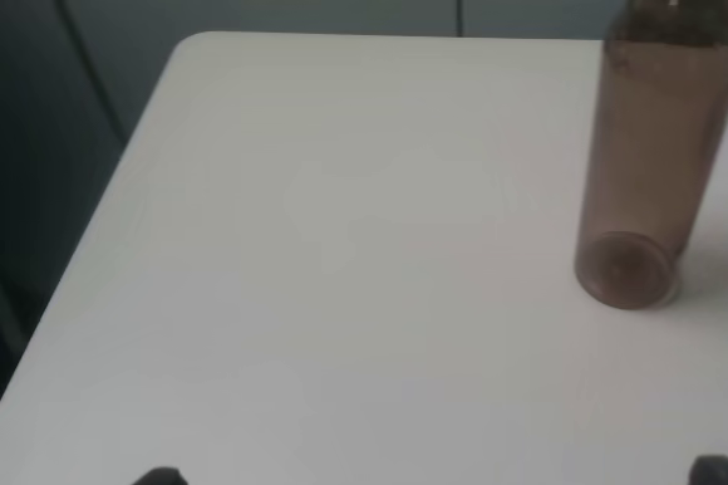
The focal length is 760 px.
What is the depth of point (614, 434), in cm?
40.5
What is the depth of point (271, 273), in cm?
48.3
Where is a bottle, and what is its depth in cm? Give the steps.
Location: (653, 165)
Edge pixels: (591, 143), (714, 159)
Size in pixels = sqrt((714 - 591)**2 + (159 - 143)**2) = 124 px
Actual size ~ 5.8 cm
Depth = focal length * actual size / size in pixels = 760 * 5.8 / 124 = 35.5 cm
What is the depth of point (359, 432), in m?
0.407
